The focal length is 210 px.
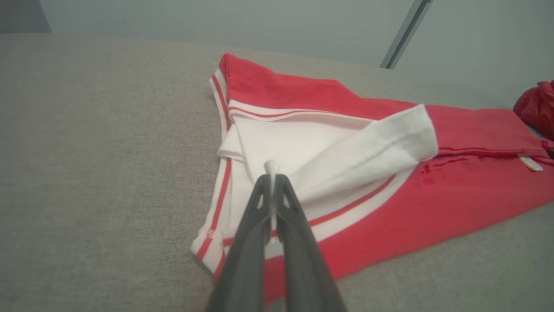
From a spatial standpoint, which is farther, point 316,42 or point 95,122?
point 316,42

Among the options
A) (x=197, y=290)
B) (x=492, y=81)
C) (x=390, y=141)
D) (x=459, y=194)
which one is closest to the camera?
(x=197, y=290)

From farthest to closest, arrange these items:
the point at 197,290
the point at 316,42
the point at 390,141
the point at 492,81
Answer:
the point at 492,81
the point at 316,42
the point at 390,141
the point at 197,290

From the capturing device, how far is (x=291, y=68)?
0.282 meters

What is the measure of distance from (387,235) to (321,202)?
4.5 cm

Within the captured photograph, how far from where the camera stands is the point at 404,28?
2.119 ft

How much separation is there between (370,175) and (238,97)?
0.360ft

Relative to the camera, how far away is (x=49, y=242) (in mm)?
97

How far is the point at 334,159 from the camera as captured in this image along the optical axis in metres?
0.136

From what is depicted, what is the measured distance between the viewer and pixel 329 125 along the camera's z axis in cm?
17.1

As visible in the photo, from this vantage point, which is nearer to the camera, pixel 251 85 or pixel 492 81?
pixel 251 85

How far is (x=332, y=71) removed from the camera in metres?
0.306

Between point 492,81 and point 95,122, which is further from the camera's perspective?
point 492,81

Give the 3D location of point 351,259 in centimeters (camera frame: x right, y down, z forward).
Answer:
(4.1, 5.2, 11.8)

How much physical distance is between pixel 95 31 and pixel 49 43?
405 mm

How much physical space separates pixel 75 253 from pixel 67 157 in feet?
0.215

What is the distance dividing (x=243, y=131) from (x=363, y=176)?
3.35 inches

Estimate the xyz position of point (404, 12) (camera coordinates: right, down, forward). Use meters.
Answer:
(0.375, -0.456, 0.609)

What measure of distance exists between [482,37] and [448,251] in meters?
0.971

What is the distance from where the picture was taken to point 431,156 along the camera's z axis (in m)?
0.147

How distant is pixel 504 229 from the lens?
16.6cm

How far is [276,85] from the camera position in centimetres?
17.3

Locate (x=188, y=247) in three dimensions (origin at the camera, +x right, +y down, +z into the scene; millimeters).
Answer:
(-47, 43, 110)
